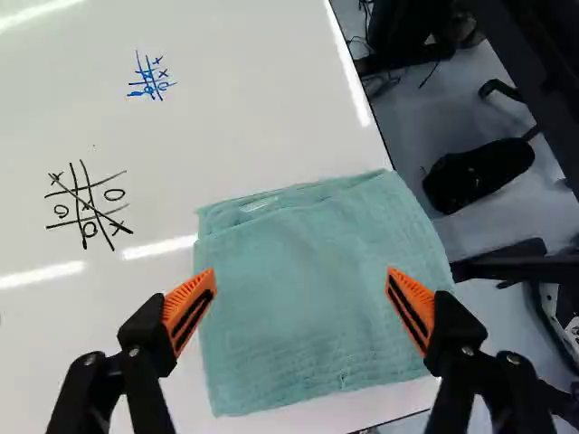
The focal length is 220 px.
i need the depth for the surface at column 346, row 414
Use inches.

Around 7.8 in.

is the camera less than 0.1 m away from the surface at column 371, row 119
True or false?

False.

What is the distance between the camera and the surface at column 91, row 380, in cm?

Around 9.1 cm.

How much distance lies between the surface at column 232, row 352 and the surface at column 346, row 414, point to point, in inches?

Around 4.8 in.

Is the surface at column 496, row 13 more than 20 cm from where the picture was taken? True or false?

True.

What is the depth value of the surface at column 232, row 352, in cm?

Around 19.8 cm.

